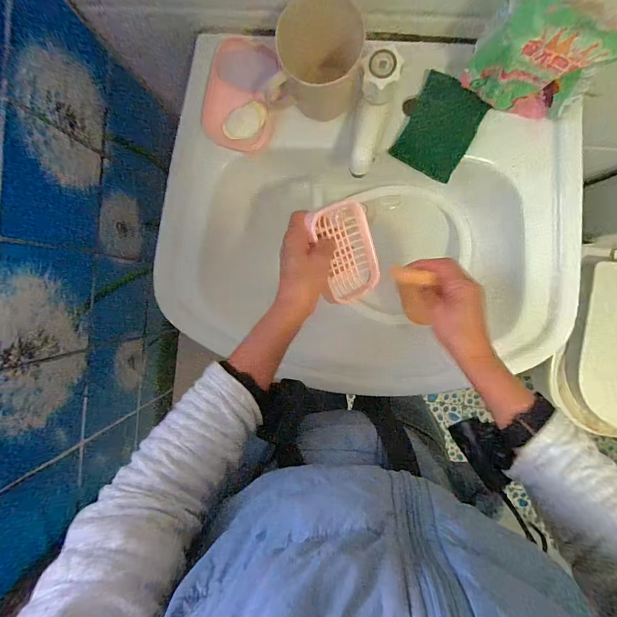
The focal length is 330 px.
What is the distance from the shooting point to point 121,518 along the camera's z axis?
9.33 inches

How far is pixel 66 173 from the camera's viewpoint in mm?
447

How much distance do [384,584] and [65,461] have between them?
0.536 meters

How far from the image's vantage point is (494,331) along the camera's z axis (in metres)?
0.482

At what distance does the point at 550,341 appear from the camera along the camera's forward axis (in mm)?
448

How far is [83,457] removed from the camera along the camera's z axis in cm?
53.3

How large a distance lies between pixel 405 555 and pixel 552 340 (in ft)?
1.308

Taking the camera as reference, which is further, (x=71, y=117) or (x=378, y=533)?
(x=71, y=117)

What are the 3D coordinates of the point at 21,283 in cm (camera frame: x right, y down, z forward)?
(-34.4, -3.0, 39.7)

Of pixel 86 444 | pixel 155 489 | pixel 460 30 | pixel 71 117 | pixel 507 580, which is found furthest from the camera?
pixel 86 444

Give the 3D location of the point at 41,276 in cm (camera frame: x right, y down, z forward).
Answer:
(-34.1, -4.1, 42.3)

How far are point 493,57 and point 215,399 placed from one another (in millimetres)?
456

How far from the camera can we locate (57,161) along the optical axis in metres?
0.430

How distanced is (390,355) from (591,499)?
264mm

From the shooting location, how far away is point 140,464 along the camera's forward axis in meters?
0.279

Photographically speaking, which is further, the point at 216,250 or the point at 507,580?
the point at 216,250

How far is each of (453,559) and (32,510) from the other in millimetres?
538

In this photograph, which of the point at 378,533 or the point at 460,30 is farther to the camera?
the point at 460,30

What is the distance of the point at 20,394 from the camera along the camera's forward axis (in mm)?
408

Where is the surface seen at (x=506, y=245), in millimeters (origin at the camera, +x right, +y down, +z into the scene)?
(280, -90, 469)

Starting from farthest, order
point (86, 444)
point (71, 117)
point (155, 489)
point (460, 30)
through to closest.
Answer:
point (86, 444), point (71, 117), point (460, 30), point (155, 489)

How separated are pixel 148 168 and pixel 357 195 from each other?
38.3cm

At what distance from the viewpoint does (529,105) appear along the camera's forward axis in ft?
1.337
